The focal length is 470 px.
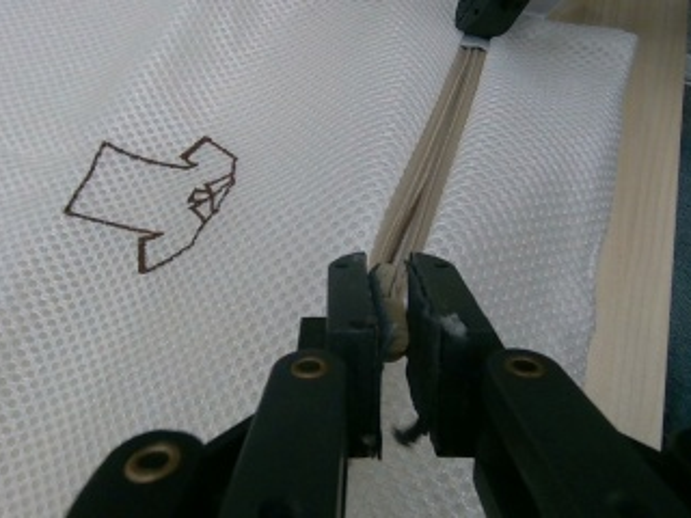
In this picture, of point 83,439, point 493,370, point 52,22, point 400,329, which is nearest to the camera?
point 493,370

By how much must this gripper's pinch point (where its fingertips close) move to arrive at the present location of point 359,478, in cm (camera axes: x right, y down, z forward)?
(-0.7, 5.2, 1.4)

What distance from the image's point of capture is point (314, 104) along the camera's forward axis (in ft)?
0.69

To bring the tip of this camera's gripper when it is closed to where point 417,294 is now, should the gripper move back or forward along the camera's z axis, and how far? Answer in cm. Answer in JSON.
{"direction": "back", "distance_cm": 2.0}

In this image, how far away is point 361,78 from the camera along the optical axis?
215 millimetres

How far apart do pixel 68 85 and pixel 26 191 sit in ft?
0.18

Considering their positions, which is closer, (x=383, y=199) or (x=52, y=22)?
(x=383, y=199)

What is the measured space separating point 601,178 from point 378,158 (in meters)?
0.09

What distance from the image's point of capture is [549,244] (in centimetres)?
18.1

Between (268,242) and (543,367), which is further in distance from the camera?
(268,242)

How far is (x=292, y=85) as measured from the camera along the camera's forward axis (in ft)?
0.70

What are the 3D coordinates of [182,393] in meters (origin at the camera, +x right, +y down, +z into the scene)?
(-0.055, 0.045, 0.158)

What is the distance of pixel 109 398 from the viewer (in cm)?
15.7

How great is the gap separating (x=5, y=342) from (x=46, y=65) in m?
0.13

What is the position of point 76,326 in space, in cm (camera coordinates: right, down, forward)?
(-9.5, 2.4, 16.6)

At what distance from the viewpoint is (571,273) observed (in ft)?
0.59

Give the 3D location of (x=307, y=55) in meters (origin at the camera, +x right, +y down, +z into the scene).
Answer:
(-0.018, -0.096, 0.221)

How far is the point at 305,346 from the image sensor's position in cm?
8.9

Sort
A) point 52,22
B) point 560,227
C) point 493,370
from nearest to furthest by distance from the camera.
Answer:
point 493,370 → point 560,227 → point 52,22

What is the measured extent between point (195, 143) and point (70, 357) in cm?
9.6

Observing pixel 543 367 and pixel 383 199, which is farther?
pixel 383 199

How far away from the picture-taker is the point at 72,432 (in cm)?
15.2

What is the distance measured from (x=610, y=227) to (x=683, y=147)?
131 mm

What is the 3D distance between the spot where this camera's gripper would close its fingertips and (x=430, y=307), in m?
0.03

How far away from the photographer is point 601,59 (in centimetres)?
21.2

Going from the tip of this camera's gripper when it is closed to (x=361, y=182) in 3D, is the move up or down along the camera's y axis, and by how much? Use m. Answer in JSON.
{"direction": "up", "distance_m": 0.039}

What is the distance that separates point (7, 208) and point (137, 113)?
6.3cm
